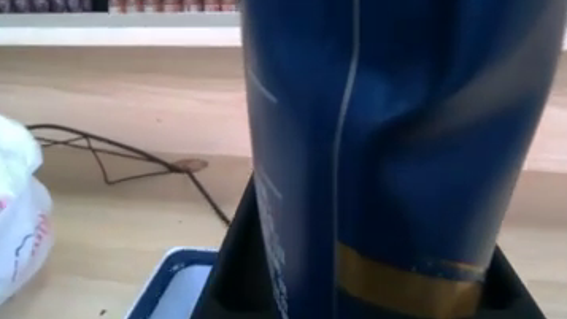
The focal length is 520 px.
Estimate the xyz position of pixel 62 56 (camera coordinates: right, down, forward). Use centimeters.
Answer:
(-27.7, -13.0, 67.4)

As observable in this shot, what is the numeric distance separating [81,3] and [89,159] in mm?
1509

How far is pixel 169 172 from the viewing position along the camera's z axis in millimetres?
631

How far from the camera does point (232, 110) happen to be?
65.2 centimetres

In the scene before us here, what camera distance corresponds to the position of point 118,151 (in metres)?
0.686

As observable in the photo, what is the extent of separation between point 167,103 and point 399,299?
0.636m

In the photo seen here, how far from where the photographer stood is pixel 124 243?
48.7 centimetres

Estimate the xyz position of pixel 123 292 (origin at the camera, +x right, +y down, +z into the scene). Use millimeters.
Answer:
(-127, 107, 419)

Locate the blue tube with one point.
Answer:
[407,129]

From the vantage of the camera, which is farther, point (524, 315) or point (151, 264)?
point (151, 264)

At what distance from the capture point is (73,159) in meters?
0.672

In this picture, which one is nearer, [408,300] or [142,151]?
[408,300]

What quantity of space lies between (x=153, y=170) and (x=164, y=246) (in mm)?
174

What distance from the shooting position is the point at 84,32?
55.6 cm

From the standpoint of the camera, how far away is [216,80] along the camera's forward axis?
64.0 centimetres

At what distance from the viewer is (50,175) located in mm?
633

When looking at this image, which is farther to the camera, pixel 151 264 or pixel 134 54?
pixel 134 54

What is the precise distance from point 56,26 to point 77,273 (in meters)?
0.282
